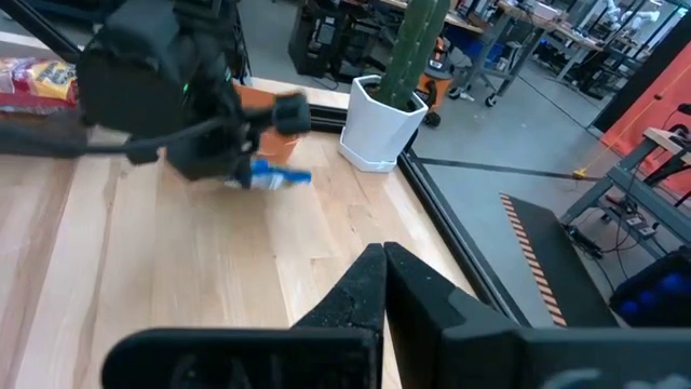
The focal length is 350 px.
**From this vantage point, how far off is pixel (554, 58)? (Unit: metres) Tell me briefly.**
5.88 metres or so.

**Which object, pixel (586, 57) or pixel (524, 169), has more distance to the camera? Tell me briefly.**
I'd go with pixel (586, 57).

**Which one is deeper in the image, pixel (266, 245) or pixel (133, 121)? Tell me briefly.**
Farther: pixel (266, 245)

